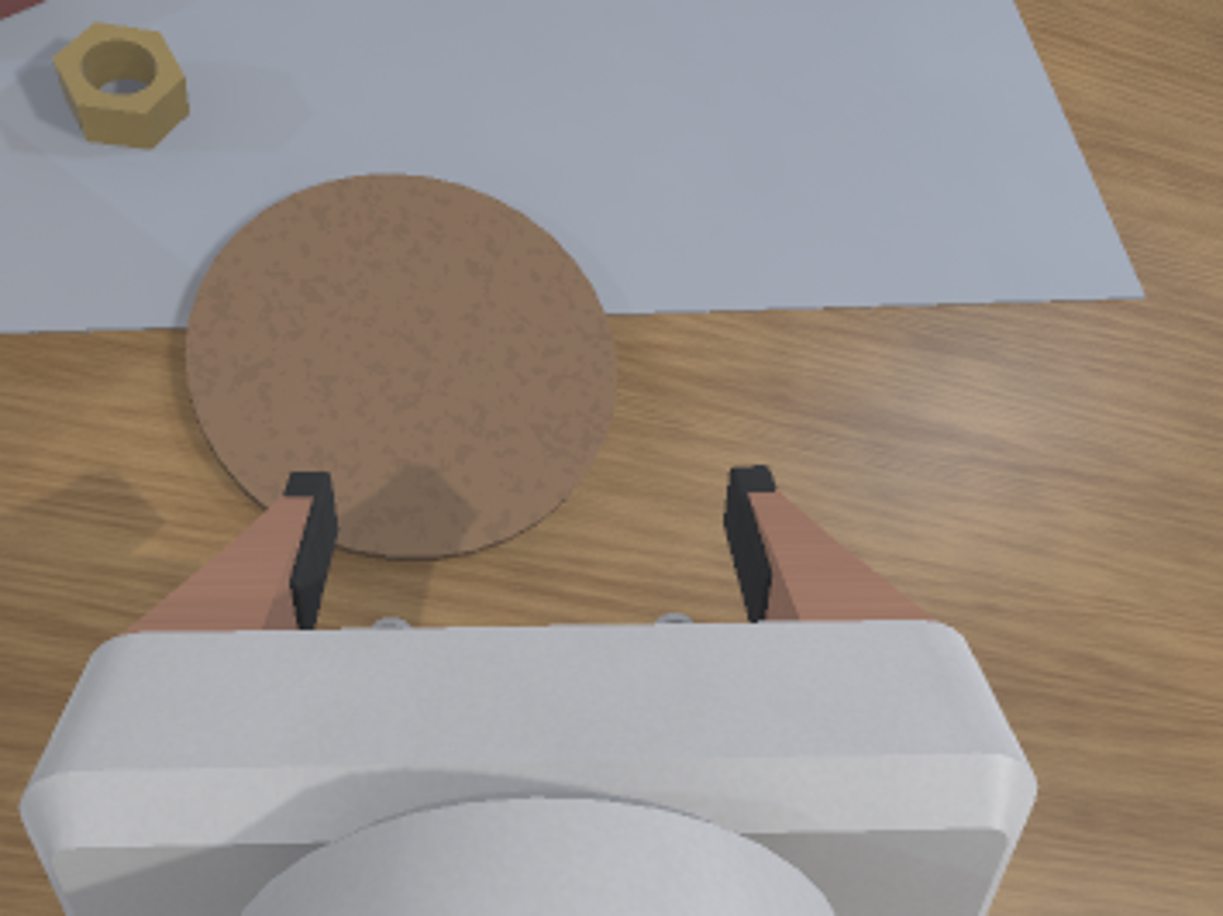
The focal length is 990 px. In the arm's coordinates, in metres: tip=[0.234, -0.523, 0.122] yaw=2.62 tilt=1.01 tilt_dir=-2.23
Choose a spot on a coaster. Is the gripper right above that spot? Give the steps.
Coaster: at (404, 363)
Where the gripper would land if lowered vertically: (480, 576)
Error right in the picture ≈ -0.019 m
Error up in the picture ≈ 0.049 m
Picture right, in the arm's axes = (cos(yaw), sin(yaw)) = (cos(2.62), sin(2.62)) = (-0.867, 0.498)
Picture up, in the arm's axes = (-sin(yaw), cos(yaw)) = (-0.498, -0.867)
Move = error right * picture right + error up * picture up = -0.019 * (-0.867, 0.498) + 0.049 * (-0.498, -0.867) = (-0.008, -0.052) m
New position = tip + move = (0.234, -0.523) + (-0.008, -0.052) = (0.226, -0.575) m
Length of the move = sqrt((-0.008)^2 + (-0.052)^2) = 0.053 m
Lined up (within 0.02 m)? 0.053 >= 0.02, so no
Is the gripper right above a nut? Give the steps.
Nut: at (122, 63)
Where the gripper would land if lowered vertically: (480, 576)
Error right in the picture ≈ -0.093 m
Error up in the picture ≈ 0.124 m
Picture right, in the arm's axes = (cos(yaw), sin(yaw)) = (cos(2.62), sin(2.62)) = (-0.867, 0.498)
Picture up, in the arm's axes = (-sin(yaw), cos(yaw)) = (-0.498, -0.867)
Move = error right * picture right + error up * picture up = -0.093 * (-0.867, 0.498) + 0.124 * (-0.498, -0.867) = (0.019, -0.154) m
New position = tip + move = (0.234, -0.523) + (0.019, -0.154) = (0.253, -0.677) m
Length of the move = sqrt(0.019^2 + (-0.154)^2) = 0.155 m
Lined up (within 0.02 m)? 0.155 >= 0.02, so no
